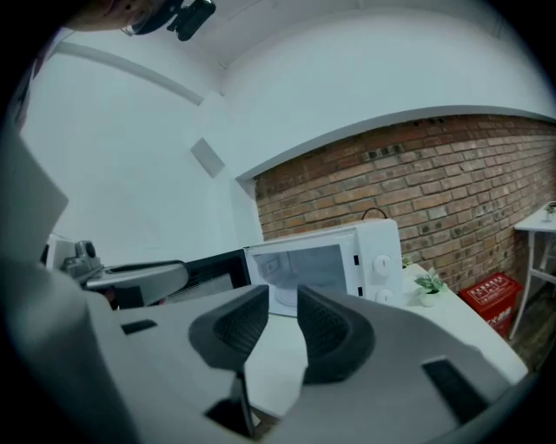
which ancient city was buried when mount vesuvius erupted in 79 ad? pompeii
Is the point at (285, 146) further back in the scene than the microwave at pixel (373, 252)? Yes.
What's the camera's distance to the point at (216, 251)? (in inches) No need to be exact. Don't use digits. Twenty-eight inches.
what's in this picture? a gripper's view of an open white microwave on a white table, with a small potted plant beside it, a brick wall behind and a red crate off to the right.
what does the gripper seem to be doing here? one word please reaching
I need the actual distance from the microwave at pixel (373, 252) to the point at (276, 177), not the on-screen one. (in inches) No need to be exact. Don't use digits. Twenty-eight inches.
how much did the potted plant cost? there's no way to tell the plant's price from the photo.
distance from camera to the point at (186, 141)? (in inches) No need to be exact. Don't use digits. Twenty-six inches.
